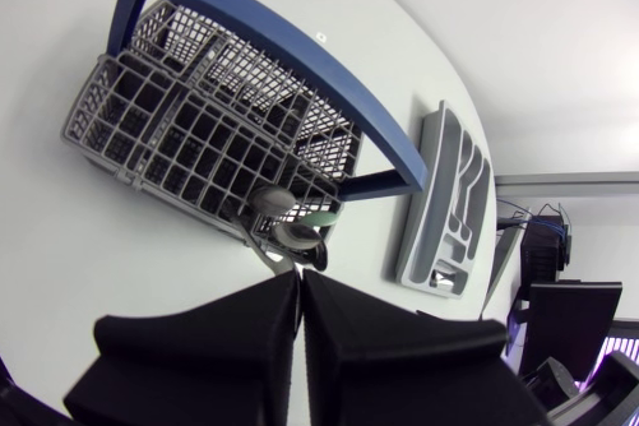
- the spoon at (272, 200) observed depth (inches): 8.5
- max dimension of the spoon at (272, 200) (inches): 1.4
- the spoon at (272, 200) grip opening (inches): 1.0
